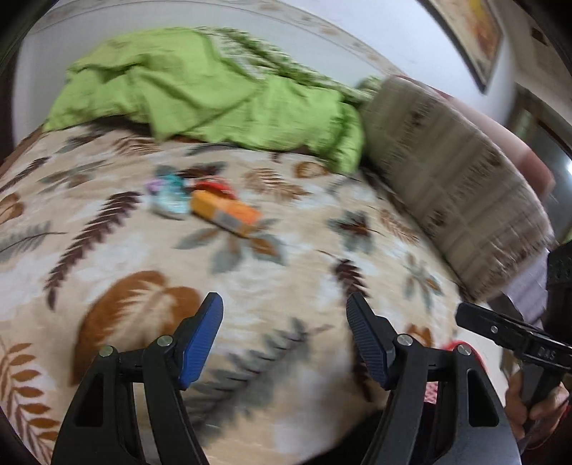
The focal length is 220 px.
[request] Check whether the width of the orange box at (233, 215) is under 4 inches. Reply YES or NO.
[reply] YES.
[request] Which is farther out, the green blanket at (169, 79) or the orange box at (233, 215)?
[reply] green blanket
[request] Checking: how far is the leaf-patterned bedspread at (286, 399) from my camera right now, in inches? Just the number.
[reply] 6.9
